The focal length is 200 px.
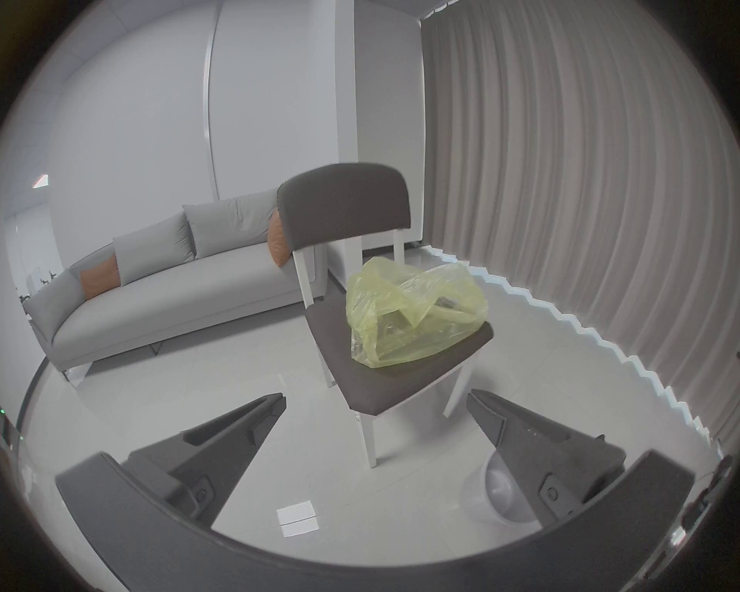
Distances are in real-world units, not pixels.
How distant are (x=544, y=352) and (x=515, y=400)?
40.7cm

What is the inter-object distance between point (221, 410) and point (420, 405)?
0.844 m

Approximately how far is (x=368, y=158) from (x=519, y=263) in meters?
1.575

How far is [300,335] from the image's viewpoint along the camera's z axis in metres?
1.086

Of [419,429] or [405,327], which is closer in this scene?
[405,327]

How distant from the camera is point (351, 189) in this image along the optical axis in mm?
480

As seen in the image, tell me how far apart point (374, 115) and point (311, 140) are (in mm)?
809

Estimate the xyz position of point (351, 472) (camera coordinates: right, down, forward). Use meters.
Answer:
(-0.063, 0.558, 0.510)

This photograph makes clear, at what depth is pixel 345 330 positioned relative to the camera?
449 millimetres

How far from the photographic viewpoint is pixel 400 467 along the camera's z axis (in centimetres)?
51.7

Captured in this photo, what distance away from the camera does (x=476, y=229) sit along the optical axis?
1596mm

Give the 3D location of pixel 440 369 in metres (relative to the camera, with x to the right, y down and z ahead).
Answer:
(0.129, 0.133, 0.348)

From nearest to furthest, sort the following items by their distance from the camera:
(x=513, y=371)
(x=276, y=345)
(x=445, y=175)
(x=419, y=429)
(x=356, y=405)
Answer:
(x=356, y=405)
(x=419, y=429)
(x=513, y=371)
(x=276, y=345)
(x=445, y=175)

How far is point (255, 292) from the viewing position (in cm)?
99.4

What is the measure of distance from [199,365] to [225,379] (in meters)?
0.247

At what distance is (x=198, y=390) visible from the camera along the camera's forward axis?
726 mm

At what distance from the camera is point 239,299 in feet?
3.186

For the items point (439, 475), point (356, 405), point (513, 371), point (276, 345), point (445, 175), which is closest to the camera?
point (356, 405)

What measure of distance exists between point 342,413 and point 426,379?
516 mm

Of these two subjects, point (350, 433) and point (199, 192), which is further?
point (199, 192)

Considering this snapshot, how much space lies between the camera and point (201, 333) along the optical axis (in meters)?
1.075

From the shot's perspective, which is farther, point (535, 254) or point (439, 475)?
point (535, 254)

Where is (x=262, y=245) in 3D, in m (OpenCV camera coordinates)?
(-0.729, -0.352, 1.221)
